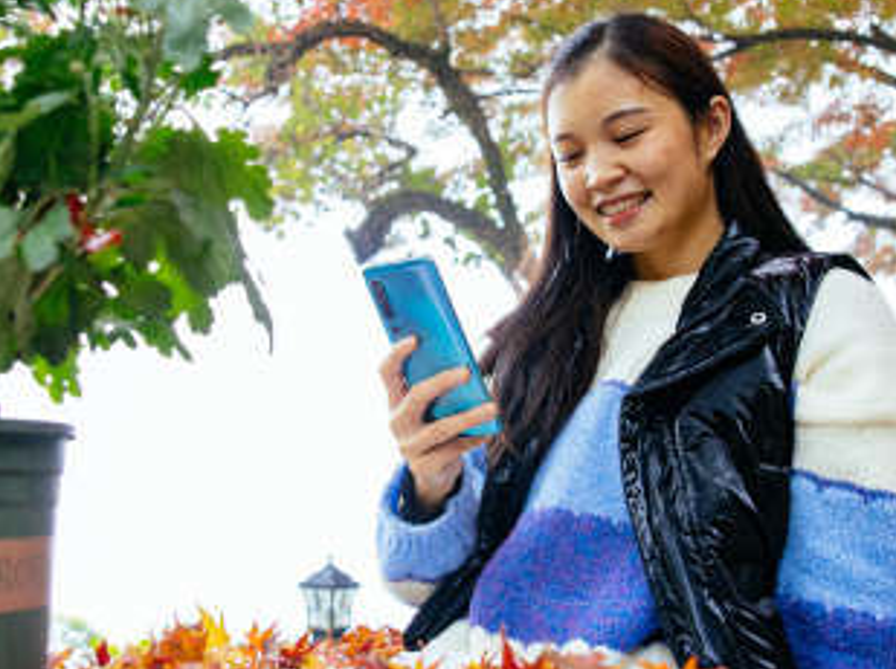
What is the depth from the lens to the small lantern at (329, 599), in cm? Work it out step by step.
Edges: (329, 560), (329, 638)
Physical size across the view ≈ 36.3 cm
Apparent size = 638 − 560 = 78 px
Focal length ≈ 1220 px
Depth = focal length × physical size ÷ apparent size = 1220 × 36.3 ÷ 78 = 567.8 cm
